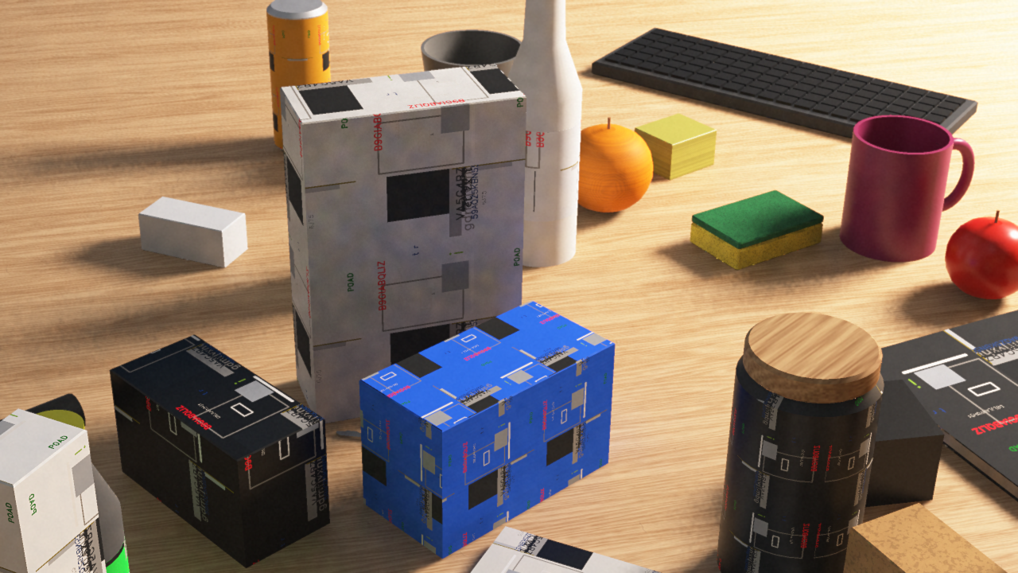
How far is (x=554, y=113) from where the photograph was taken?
1173 mm

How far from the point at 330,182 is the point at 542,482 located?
0.736ft

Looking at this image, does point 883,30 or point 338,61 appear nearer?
point 338,61

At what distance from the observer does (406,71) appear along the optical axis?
5.247ft

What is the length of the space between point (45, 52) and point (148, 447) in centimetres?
80.5

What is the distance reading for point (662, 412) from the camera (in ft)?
3.467

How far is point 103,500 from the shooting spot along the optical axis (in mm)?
750

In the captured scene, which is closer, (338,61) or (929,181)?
(929,181)

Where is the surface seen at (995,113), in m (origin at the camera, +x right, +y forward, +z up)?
(0.473, 1.527, 0.168)

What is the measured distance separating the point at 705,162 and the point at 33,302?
59.0cm

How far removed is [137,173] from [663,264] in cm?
47.4

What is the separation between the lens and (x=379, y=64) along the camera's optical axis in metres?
1.616

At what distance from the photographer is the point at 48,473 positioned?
2.178ft

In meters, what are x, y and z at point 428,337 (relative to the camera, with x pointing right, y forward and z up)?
(-0.053, 1.033, -0.033)

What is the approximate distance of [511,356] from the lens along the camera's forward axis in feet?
3.097

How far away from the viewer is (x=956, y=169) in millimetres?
1409

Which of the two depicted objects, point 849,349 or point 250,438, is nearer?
point 849,349

